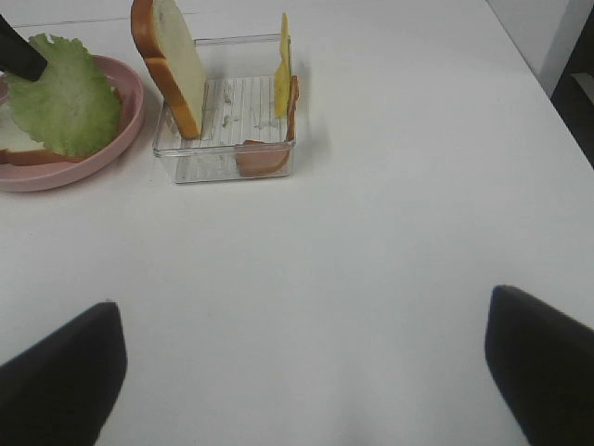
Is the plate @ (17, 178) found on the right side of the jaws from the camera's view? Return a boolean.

False

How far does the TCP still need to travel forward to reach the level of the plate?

31.9 cm.

